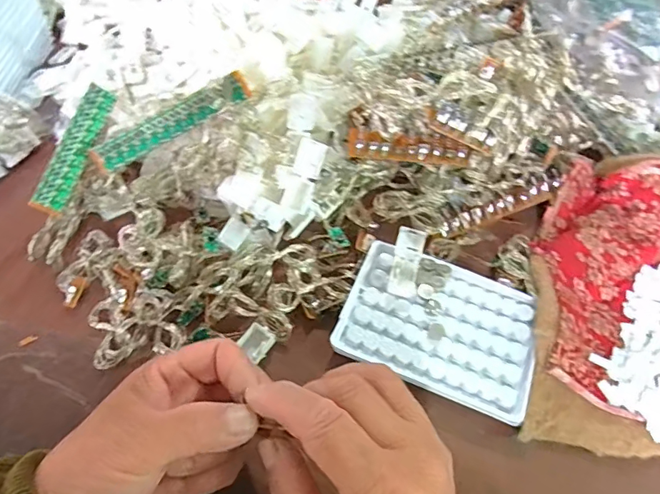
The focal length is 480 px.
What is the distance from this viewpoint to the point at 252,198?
36.2cm

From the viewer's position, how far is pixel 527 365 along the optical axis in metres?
0.314

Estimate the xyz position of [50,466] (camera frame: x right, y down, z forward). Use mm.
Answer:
(-126, 99, 214)

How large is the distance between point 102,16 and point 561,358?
536 mm

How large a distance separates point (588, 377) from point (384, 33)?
0.343m

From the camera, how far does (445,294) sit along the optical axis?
0.339 metres

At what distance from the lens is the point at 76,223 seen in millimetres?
370

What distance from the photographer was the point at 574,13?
39.2 cm

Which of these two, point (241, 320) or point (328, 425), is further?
point (241, 320)

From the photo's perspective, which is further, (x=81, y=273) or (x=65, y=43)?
(x=65, y=43)

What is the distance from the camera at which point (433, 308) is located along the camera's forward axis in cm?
33.3

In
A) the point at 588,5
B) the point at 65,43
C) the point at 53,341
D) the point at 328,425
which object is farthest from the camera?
the point at 65,43

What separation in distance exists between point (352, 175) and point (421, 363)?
15.7 centimetres

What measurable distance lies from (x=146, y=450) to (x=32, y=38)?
439 mm

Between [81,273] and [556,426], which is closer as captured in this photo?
[556,426]

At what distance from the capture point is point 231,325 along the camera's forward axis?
0.345m

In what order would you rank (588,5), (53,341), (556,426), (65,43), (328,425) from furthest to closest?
1. (65,43)
2. (588,5)
3. (53,341)
4. (556,426)
5. (328,425)

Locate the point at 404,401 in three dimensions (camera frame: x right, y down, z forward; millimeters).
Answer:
(34, 71, 217)

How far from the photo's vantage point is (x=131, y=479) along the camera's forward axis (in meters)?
0.206

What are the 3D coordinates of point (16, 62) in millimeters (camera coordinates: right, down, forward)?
(-290, -171, 439)

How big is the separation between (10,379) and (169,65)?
0.914 ft

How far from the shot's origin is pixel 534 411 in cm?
30.2

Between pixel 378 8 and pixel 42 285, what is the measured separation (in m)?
0.424
